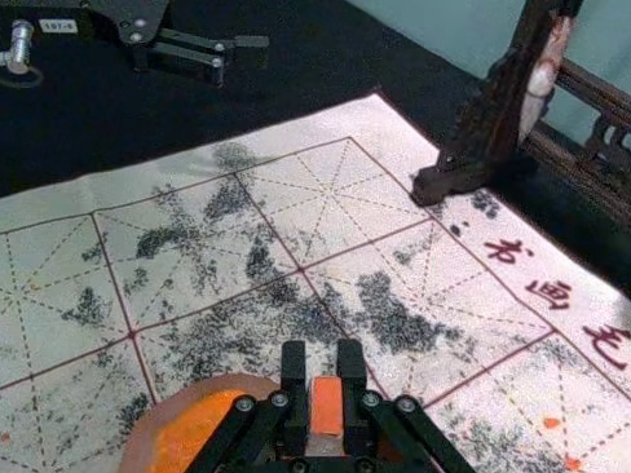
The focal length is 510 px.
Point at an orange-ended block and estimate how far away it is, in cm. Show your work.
Position in the image: (327, 392)
Endpoints: (326, 378), (326, 434)
Apparent size = 434 - 378 = 56 px
Physical size ≈ 1.6 cm
Distance = focal length * physical size / apparent size = 510 * 1.6 / 56 = 14.6 cm
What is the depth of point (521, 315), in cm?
27.4
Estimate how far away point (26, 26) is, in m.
0.260
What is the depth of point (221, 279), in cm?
29.1
